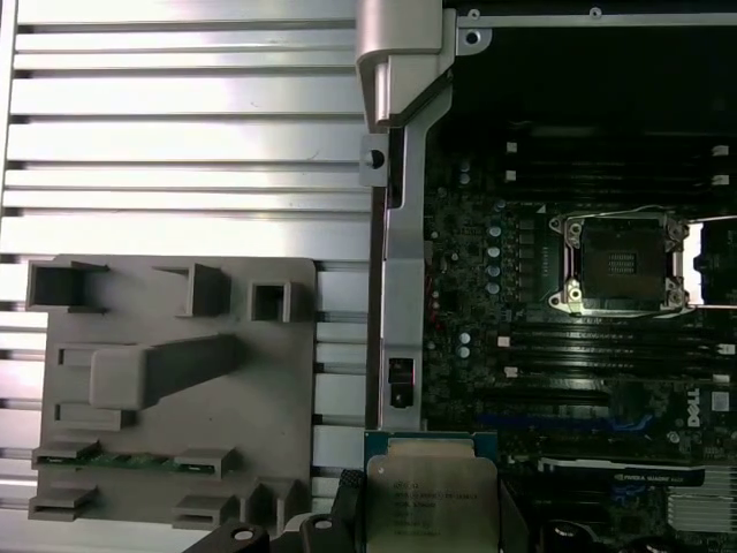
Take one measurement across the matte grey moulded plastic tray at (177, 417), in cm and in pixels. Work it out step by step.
Physical span: about 21.5 cm
Edges: (44, 390), (312, 394)
Span in the image = sqrt((312 - 44)^2 + (394 - 390)^2) = 268 px
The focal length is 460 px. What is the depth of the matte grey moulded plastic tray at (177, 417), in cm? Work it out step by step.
Depth = focal length * physical span / span in the image = 460 * 21.5 / 268 = 36.9 cm
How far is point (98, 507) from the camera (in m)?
0.349
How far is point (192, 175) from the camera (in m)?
0.366
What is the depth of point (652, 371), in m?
0.315
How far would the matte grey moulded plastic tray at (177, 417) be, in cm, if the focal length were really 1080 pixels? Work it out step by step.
Depth = focal length * physical span / span in the image = 1080 * 21.5 / 268 = 86.6 cm
